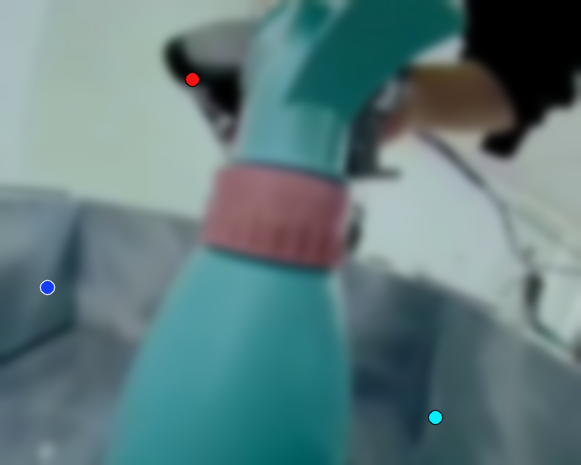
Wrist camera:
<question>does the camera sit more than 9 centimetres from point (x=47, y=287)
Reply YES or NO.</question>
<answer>YES.</answer>
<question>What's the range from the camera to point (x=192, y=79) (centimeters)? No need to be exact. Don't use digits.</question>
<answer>Fifteen centimetres.</answer>
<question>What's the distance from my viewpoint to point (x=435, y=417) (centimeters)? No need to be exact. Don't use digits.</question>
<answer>Nineteen centimetres.</answer>
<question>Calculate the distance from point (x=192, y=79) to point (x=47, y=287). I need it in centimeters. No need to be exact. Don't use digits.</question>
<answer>Twenty-one centimetres.</answer>
